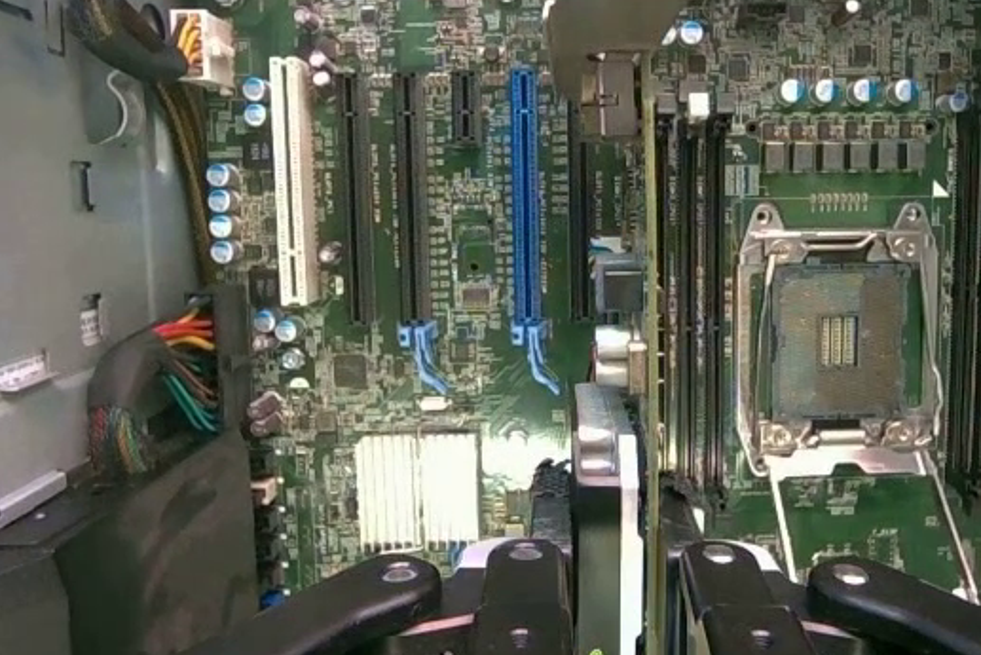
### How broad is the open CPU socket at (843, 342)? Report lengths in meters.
I'd say 0.075 m.

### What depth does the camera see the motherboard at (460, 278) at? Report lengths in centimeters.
Maybe 27.6 cm.

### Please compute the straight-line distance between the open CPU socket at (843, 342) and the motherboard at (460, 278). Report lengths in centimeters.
The distance is about 14.5 cm.

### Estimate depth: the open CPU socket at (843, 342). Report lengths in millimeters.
Roughly 280 mm from the viewpoint.

